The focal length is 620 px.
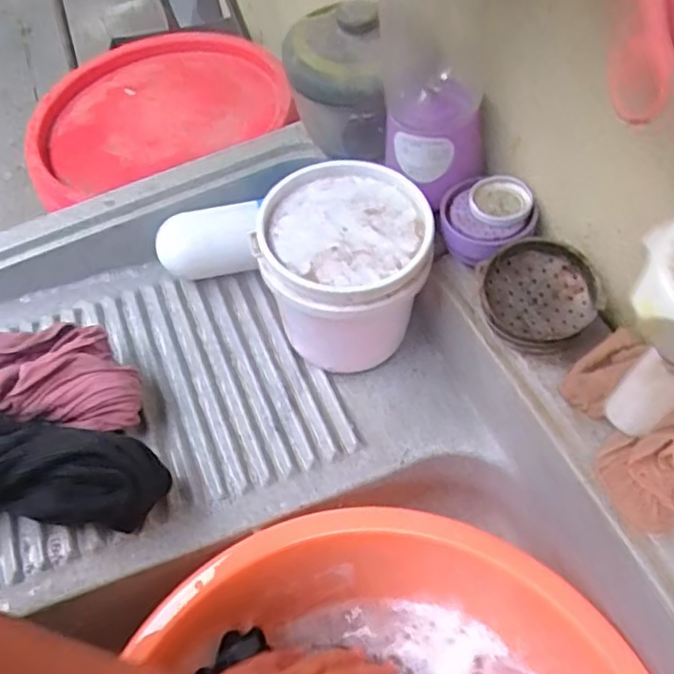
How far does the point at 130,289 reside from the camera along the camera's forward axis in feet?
1.866

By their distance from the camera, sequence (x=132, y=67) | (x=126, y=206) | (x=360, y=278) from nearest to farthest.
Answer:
(x=360, y=278) < (x=126, y=206) < (x=132, y=67)

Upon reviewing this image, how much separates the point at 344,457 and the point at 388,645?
149mm

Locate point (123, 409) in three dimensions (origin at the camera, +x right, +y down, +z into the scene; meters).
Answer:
(-0.156, 0.053, 0.450)

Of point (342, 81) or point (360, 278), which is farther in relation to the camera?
point (342, 81)

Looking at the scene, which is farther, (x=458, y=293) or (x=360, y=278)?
(x=458, y=293)

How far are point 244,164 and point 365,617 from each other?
40.0cm

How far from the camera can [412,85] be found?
1.450 feet

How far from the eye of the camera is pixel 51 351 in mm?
446

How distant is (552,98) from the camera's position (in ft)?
1.407

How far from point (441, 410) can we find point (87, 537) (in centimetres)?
27.6

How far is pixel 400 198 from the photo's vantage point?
1.514 ft

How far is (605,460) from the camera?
0.367 meters

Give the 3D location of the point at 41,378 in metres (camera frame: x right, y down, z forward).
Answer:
(-0.211, 0.030, 0.440)

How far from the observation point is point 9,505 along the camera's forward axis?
1.327 feet

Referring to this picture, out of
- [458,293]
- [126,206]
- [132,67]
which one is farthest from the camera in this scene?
[132,67]

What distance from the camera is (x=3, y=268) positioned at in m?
0.528

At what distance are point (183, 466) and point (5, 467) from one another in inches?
4.74

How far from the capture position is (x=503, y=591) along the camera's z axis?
42.5 centimetres

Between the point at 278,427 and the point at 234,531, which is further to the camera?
the point at 278,427

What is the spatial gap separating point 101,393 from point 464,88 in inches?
13.44

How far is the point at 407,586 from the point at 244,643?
12.8 cm

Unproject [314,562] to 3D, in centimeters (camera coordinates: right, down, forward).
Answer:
(-1.7, 16.6, 45.4)
